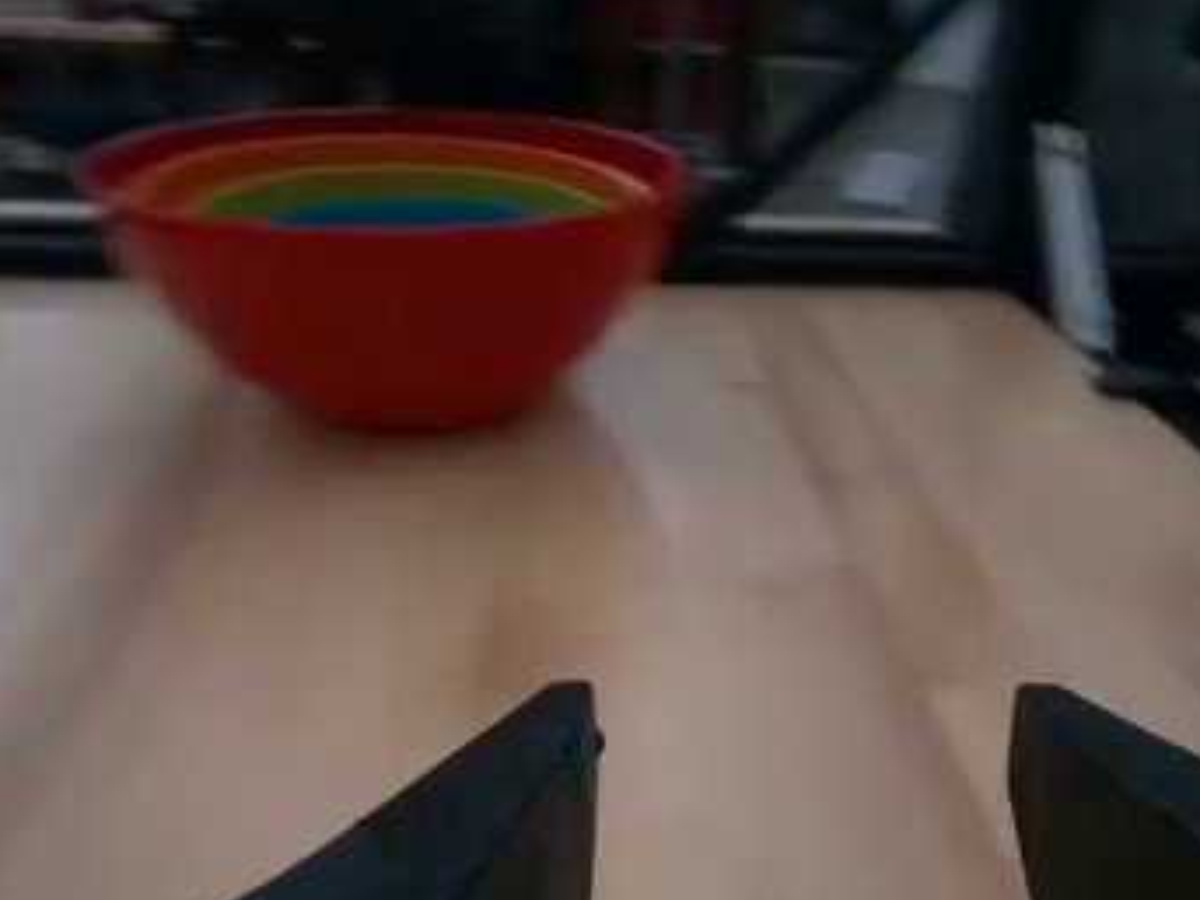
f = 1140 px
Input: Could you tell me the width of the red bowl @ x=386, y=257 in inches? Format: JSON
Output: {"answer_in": 8.5}
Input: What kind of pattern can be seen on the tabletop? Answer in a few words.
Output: Light wood grain
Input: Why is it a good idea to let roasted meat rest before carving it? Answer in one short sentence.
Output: Resting helps the meat hold on to its juices when it is cut.
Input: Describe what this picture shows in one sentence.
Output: A set of nested bowls in red, orange, green and blue sits on a light wooden table, with two dark gripper fingers in the foreground and a dim, blurry background.
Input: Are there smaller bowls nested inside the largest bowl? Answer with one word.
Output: Yes
